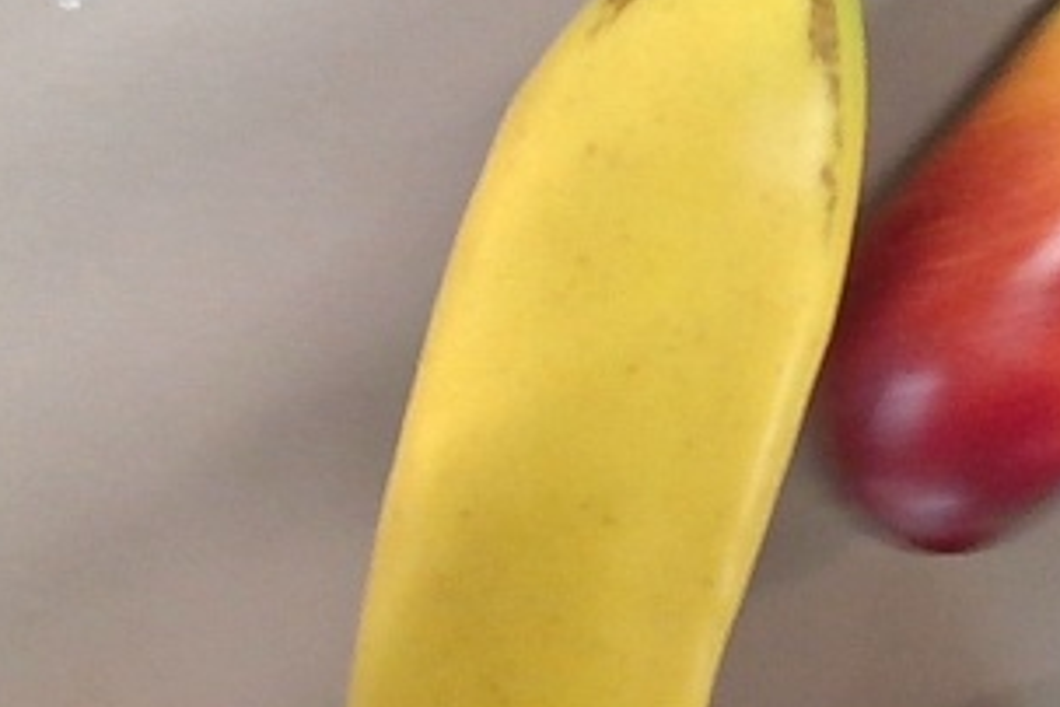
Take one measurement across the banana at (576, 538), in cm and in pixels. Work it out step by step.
Actual span ≈ 3.3 cm
Edges: (385, 493), (746, 579)
Span in the image = √((746 - 385)² + (579 - 493)²) = 371 px
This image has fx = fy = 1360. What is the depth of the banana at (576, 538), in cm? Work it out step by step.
Depth = focal length · actual span / span in the image = 1360 · 3.3 / 371 = 12.1 cm
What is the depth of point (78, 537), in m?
0.306
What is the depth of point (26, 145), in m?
0.274
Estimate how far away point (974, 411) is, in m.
0.253
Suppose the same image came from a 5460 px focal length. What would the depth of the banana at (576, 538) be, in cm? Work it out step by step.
Depth = focal length · actual span / span in the image = 5460 · 3.3 / 371 = 48.6 cm
